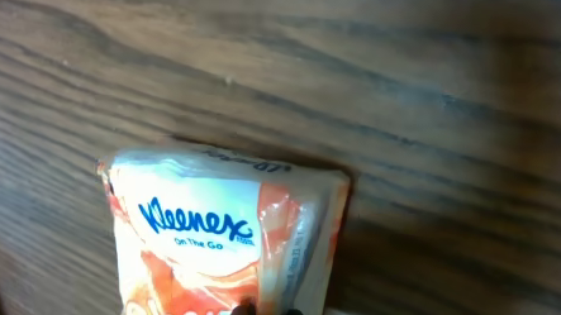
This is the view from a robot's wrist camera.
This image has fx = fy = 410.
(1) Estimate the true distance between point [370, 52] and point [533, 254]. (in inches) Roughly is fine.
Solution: 2 in
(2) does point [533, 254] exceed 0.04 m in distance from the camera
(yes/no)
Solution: yes
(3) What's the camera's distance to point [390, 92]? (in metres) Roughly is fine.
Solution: 0.09 m
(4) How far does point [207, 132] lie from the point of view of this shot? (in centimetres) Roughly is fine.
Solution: 11 cm
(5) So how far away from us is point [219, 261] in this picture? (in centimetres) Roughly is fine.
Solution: 9 cm
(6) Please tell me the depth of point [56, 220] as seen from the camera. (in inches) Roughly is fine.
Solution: 6 in
